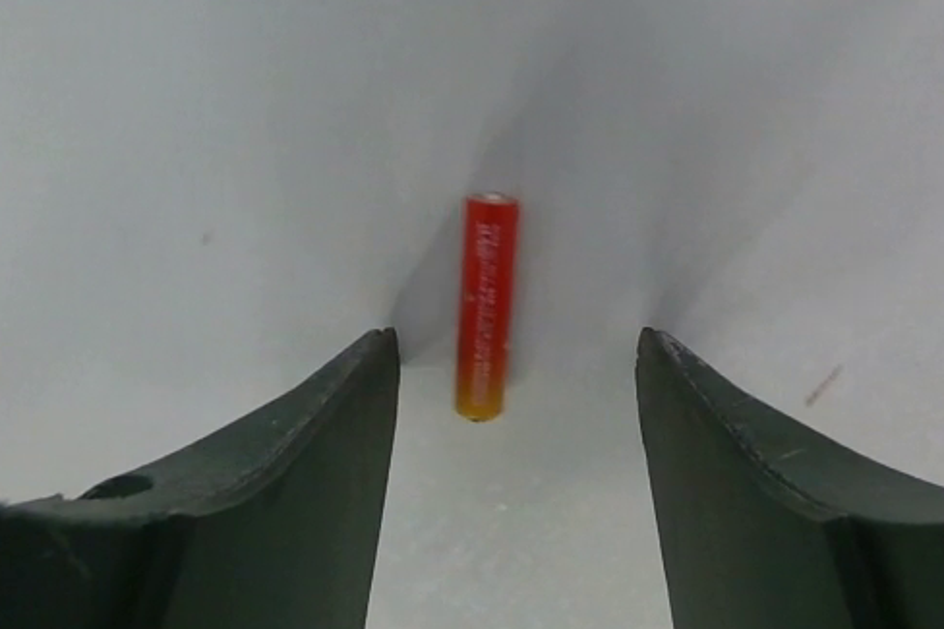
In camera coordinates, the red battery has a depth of 14.5 cm.
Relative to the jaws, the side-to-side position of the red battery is 0.5 cm to the left.
